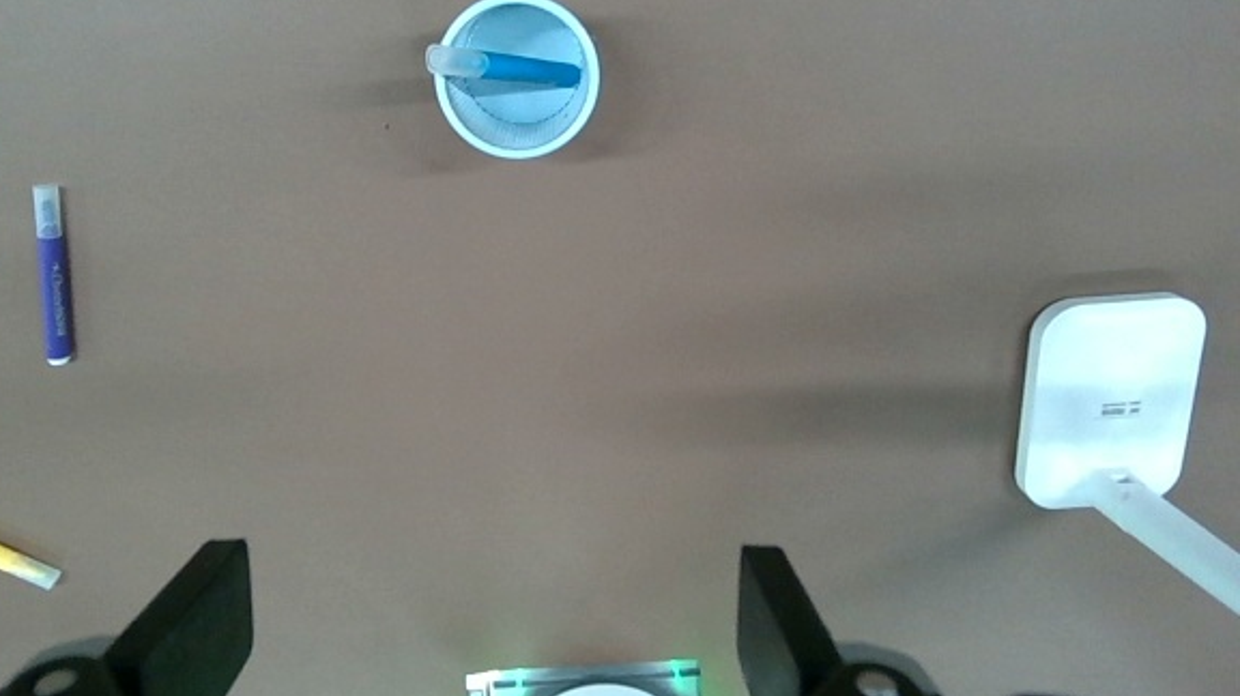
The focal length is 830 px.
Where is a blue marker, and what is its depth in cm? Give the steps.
Pixel: (52, 258)
Edges: (47, 184), (62, 364)
Apparent size = sqrt((62 - 47)**2 + (364 - 184)**2) = 181 px
Physical size ~ 13.2 cm
Depth = focal length * physical size / apparent size = 830 * 13.2 / 181 = 60.5 cm
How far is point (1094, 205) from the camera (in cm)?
57.9
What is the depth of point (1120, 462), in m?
0.615
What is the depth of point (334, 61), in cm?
54.7
